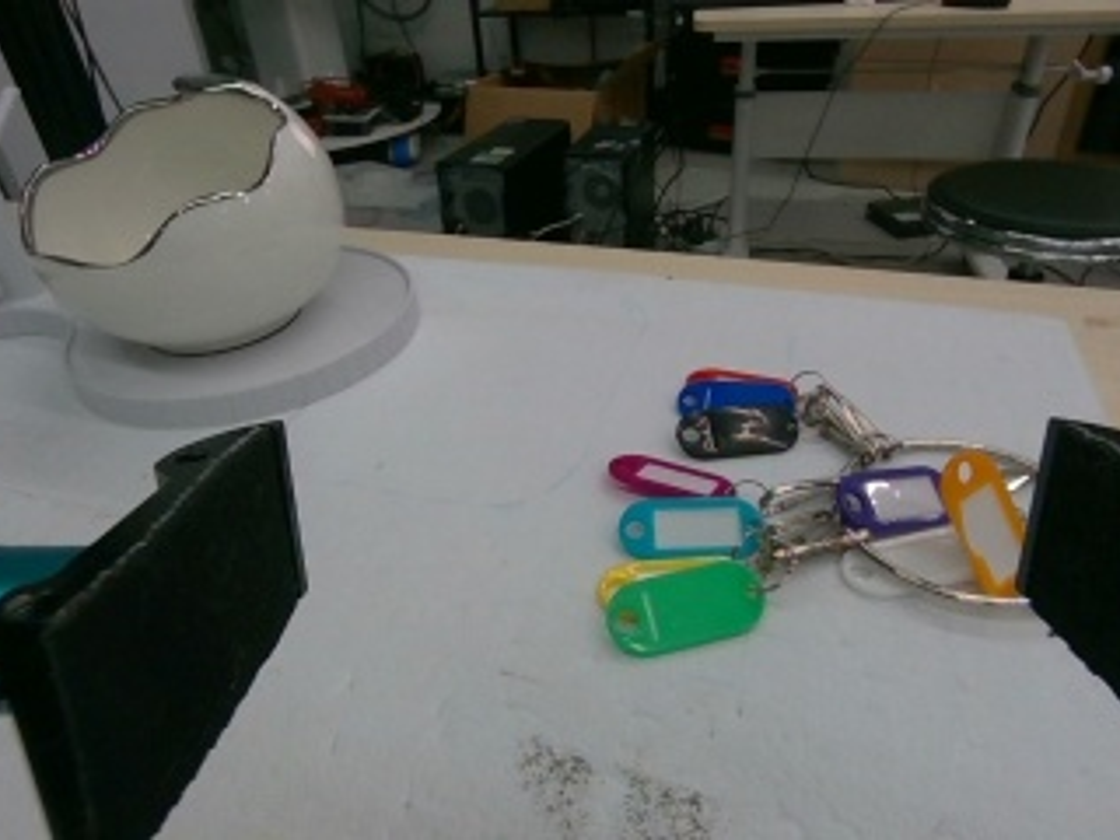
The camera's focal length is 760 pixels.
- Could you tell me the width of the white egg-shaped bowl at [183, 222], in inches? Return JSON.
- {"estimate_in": 4.9}
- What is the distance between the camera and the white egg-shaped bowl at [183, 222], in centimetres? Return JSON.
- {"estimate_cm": 29.0}
